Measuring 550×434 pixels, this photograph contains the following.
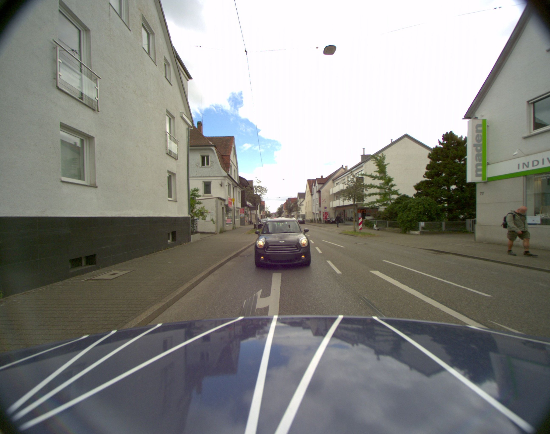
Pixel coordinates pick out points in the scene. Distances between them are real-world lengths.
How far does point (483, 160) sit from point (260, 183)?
16555 mm

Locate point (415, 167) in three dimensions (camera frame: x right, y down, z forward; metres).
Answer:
(19.64, -7.25, 27.21)

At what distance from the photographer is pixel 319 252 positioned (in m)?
9.11

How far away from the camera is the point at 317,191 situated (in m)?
44.3

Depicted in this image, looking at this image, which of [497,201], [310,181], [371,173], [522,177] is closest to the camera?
[522,177]

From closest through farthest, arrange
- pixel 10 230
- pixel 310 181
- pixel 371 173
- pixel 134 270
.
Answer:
1. pixel 10 230
2. pixel 134 270
3. pixel 371 173
4. pixel 310 181

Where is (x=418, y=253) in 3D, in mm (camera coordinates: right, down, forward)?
(6527, 1559, 8848)

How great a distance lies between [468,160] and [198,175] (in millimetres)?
20992

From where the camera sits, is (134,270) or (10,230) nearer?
(10,230)

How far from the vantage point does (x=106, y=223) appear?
5731 millimetres

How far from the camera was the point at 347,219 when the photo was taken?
3802 centimetres

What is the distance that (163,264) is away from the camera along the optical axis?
266 inches

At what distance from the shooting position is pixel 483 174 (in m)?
9.55

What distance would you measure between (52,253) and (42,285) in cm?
67

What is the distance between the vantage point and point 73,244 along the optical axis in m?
4.79

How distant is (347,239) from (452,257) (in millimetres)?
6870

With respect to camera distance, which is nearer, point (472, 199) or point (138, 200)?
point (138, 200)

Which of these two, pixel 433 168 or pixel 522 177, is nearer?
pixel 522 177

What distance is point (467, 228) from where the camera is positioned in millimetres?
14295

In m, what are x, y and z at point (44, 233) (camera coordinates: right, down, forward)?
(-5.00, 0.30, 4.16)

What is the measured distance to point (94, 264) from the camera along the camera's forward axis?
5361mm

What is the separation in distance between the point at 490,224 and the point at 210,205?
18.9m

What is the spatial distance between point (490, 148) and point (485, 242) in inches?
182
